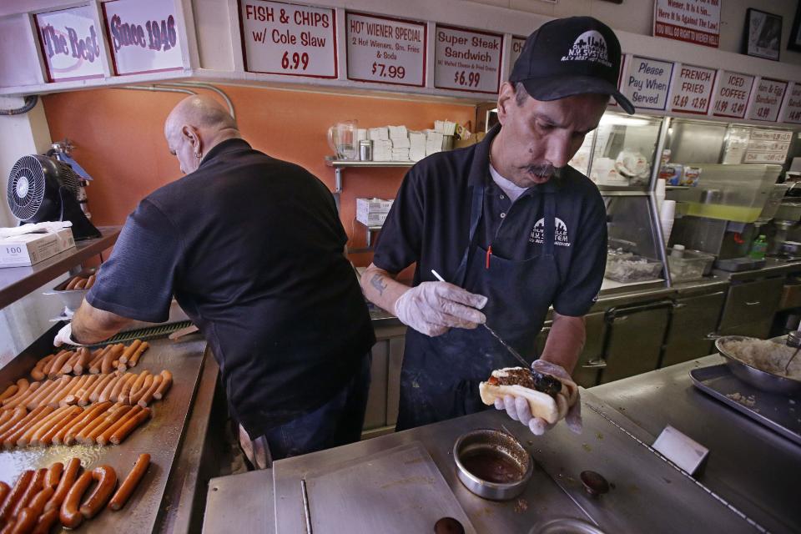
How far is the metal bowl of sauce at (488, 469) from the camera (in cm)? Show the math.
Edge pixels: (454, 465), (533, 465)
Physical size ≈ 23.0 cm
Size in pixels = 533 - 454 = 79 px
Focal length ≈ 360 px
Distance from the camera = focal length * physical size / size in pixels = 360 * 23.0 / 79 = 104.8 cm
